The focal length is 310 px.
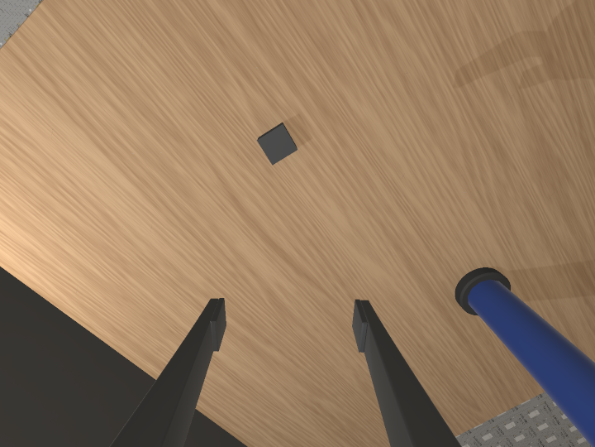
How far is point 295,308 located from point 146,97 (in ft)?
1.313

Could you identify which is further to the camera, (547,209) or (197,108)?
(547,209)

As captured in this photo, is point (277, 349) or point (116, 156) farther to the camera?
point (277, 349)

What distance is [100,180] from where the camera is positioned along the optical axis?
1.460 ft

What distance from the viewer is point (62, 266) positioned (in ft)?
1.617

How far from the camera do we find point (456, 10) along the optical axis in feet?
1.273

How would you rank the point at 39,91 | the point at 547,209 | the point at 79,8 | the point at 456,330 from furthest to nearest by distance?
the point at 456,330 → the point at 547,209 → the point at 39,91 → the point at 79,8

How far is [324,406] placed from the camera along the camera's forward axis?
64.6 centimetres

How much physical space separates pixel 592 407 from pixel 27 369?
0.732 m

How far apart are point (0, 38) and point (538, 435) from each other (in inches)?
129.70

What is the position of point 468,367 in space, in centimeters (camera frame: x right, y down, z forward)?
(35.1, 29.5, 62.6)

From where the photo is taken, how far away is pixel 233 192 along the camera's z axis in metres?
0.462

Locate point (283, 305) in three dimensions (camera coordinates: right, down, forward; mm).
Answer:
(-26, 145, 544)

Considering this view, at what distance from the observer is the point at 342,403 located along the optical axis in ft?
2.119

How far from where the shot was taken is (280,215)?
48.0cm

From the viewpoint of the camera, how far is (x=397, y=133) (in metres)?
0.442

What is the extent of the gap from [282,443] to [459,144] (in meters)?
0.705
